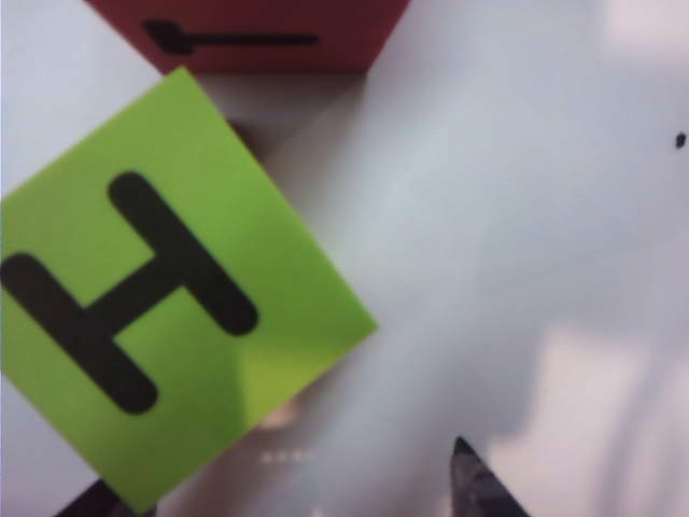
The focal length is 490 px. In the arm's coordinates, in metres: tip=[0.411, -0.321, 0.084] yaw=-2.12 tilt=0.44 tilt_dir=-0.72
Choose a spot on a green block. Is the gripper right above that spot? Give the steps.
Green block: pixel (216, 376)
Spot straight below the gripper: (307, 388)
Error right in the picture ≈ -0.015 m
Error up in the picture ≈ 0.020 m
Picture right, in the arm's axes = (cos(yaw), sin(yaw)) = (cos(-2.12), sin(-2.12)) = (-0.522, -0.853)
Picture up, in the arm's axes = (-sin(yaw), cos(yaw)) = (0.853, -0.522)
Move = error right × picture right + error up × picture up = -0.015 × (-0.522, -0.853) + 0.020 × (0.853, -0.522) = (0.025, 0.002) m
Goal = tip + move = (0.411, -0.321) + (0.025, 0.002) = (0.436, -0.319) m
Distance to move = √(0.025² + 0.002²) = 0.025 m
Lined up (within 0.02 m)? 0.025 ≥ 0.02, so no
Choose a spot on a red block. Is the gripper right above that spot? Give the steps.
Red block: pixel (199, 35)
Spot straight below the gripper: (307, 388)
Error right in the picture ≈ -0.021 m
Error up in the picture ≈ 0.079 m
Picture right, in the arm's axes = (cos(yaw), sin(yaw)) = (cos(-2.12), sin(-2.12)) = (-0.522, -0.853)
Picture up, in the arm's axes = (-sin(yaw), cos(yaw)) = (0.853, -0.522)
Move = error right × picture right + error up × picture up = -0.021 × (-0.522, -0.853) + 0.079 × (0.853, -0.522) = (0.078, -0.023) m
Goal = tip + move = (0.411, -0.321) + (0.078, -0.023) = (0.489, -0.344) m
Distance to move = √(0.078² + (-0.023)²) = 0.081 m
Lined up (within 0.02 m)? 0.081 ≥ 0.02, so no
